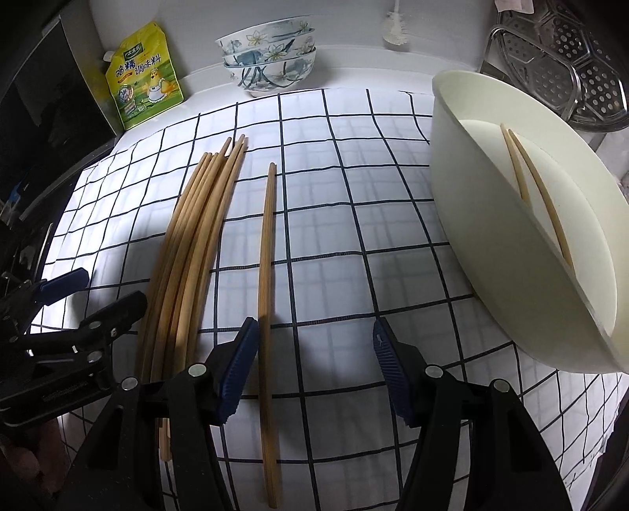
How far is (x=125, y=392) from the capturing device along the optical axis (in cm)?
5.6

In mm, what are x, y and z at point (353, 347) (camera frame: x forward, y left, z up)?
(125, -20, -43)

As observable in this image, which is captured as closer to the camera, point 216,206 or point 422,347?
point 422,347

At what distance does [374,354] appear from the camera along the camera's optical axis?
123 mm

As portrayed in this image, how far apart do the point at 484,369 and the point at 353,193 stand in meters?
0.151

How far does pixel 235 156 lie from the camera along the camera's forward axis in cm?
19.1

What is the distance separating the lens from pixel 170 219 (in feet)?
0.555

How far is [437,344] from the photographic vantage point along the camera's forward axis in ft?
0.401

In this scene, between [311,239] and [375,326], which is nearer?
[375,326]

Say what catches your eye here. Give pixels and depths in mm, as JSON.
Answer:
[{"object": "single chopstick", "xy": [267, 275], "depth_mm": 144}, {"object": "checked cloth", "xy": [334, 197], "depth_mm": 169}, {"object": "cream tray", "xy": [491, 275], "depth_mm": 100}]

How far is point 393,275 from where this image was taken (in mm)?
142

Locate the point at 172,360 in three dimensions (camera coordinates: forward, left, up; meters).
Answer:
(0.120, 0.086, -0.056)

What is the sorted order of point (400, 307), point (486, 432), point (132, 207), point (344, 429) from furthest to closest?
point (132, 207)
point (400, 307)
point (344, 429)
point (486, 432)

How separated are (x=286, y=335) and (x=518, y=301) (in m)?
0.124

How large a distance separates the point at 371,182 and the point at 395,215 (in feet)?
0.114

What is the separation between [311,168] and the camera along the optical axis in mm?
182

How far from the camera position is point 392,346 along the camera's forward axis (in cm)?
9.3

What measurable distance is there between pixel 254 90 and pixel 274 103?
5.9 centimetres
